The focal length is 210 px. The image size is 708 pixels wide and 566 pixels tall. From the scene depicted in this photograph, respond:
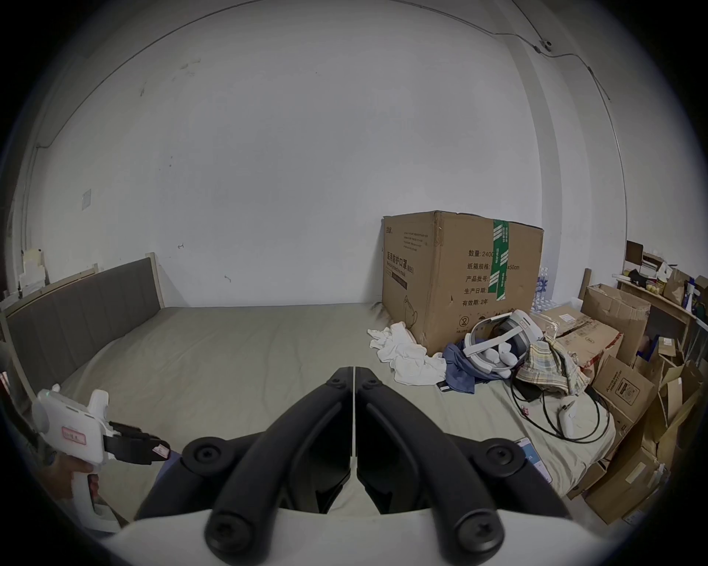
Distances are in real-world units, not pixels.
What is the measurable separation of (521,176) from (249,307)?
214.0 cm

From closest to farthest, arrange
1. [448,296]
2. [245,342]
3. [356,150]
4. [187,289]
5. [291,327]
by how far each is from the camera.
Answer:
[448,296]
[245,342]
[291,327]
[356,150]
[187,289]

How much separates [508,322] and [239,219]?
1.363 m

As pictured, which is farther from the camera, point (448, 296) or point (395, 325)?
point (395, 325)

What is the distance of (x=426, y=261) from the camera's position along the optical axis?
635 millimetres

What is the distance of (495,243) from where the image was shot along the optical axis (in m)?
0.584

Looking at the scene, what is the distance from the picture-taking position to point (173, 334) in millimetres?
738

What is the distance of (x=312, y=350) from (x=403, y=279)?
0.457m

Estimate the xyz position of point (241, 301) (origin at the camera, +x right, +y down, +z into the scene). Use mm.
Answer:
(-680, 107, 1155)

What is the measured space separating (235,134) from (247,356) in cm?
118.3

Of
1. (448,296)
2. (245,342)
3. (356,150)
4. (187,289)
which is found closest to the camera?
(448,296)

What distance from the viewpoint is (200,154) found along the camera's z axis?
0.878 meters

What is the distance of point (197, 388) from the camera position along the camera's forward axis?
465 mm

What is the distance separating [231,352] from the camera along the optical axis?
671 millimetres

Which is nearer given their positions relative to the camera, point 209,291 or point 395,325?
point 395,325

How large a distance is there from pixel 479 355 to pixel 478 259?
30.0 cm

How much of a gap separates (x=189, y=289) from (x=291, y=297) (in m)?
0.702

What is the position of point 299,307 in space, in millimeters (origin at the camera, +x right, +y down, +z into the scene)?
(-303, 132, 1135)

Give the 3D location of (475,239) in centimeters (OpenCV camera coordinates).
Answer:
(37.8, -13.6, 57.2)

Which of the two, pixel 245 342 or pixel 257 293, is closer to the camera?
pixel 245 342

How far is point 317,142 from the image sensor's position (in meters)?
0.971

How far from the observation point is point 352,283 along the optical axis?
1.216 metres

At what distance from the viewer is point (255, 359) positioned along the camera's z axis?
2.130 feet
